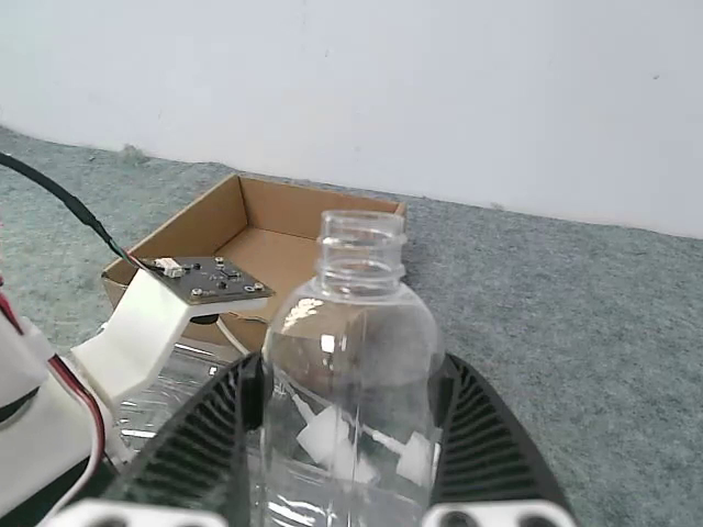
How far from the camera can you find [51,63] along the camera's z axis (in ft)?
1.759

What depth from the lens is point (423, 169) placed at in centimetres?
47.8

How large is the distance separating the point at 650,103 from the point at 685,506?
0.293 meters

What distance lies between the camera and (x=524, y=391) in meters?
0.299

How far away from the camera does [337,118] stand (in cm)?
47.4

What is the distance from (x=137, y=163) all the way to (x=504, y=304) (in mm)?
426

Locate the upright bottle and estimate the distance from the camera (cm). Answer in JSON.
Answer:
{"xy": [354, 298], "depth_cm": 11.5}

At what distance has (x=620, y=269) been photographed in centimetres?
39.9

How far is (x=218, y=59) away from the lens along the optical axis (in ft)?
1.560

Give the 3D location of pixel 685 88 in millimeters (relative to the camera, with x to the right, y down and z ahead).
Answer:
(245, -133, 376)

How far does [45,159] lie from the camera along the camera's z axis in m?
0.561

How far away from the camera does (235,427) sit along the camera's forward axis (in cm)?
10.1

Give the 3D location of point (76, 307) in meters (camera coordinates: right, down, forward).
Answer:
(-0.206, 0.032, 0.357)

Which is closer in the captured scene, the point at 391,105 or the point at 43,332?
the point at 43,332

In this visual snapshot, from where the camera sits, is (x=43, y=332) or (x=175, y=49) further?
(x=175, y=49)

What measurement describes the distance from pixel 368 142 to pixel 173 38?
8.34 inches

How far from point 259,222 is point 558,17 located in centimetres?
28.6

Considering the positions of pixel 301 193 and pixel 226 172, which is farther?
pixel 226 172
